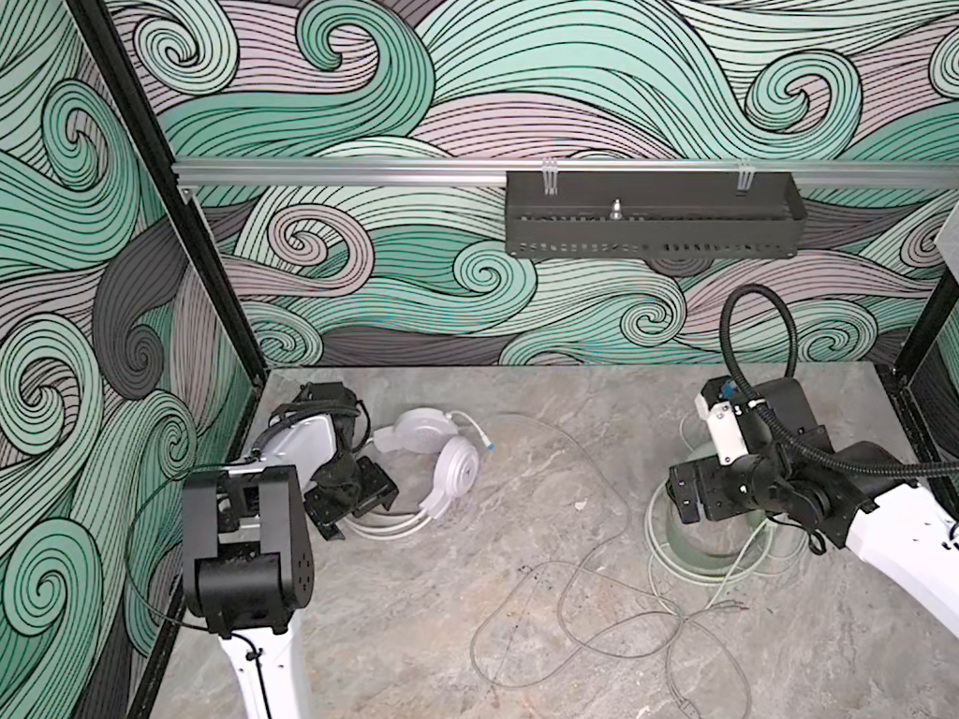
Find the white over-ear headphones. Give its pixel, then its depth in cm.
(423, 431), 106.9 cm
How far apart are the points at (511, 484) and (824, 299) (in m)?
0.633
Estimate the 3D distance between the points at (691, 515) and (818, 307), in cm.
62.8
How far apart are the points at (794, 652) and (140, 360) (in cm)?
97.4
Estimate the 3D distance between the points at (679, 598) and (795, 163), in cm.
64.7
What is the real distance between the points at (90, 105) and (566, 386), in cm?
78.1
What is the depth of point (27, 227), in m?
0.741
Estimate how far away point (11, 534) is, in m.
0.715
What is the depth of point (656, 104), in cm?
93.1
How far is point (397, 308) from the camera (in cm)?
121.0
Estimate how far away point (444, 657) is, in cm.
89.8
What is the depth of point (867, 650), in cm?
90.7
